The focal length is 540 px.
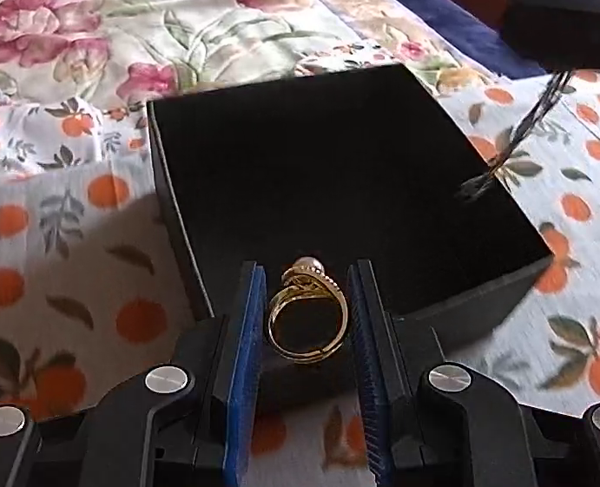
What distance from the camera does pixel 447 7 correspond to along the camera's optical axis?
100.4cm

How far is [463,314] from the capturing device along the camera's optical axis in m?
0.182

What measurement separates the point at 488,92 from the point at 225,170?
0.642ft

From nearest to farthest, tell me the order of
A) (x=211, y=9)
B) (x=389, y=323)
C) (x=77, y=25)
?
(x=389, y=323) < (x=77, y=25) < (x=211, y=9)

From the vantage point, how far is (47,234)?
233mm

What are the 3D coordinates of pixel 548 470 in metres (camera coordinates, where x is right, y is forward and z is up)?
(0.036, 0.068, -0.035)

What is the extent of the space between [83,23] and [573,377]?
0.906 meters

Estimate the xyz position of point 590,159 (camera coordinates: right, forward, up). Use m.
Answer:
(0.190, 0.310, 0.048)

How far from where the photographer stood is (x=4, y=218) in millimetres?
234

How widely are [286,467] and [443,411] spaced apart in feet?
0.418

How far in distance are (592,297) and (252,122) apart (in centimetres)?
19.2

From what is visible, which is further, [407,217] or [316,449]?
[407,217]

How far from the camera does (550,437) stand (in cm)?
7.4

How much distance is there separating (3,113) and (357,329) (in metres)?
0.639

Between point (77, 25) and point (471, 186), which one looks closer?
point (471, 186)

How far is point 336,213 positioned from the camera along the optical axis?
0.857ft

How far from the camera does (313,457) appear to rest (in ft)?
0.627

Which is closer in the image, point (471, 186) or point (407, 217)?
point (471, 186)

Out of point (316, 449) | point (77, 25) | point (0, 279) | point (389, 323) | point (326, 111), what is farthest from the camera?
point (77, 25)

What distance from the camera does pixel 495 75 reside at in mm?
850

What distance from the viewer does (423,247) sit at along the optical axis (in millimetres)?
247

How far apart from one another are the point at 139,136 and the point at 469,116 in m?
0.458

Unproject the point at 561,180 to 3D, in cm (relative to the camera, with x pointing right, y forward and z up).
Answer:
(15.8, 29.6, 3.3)
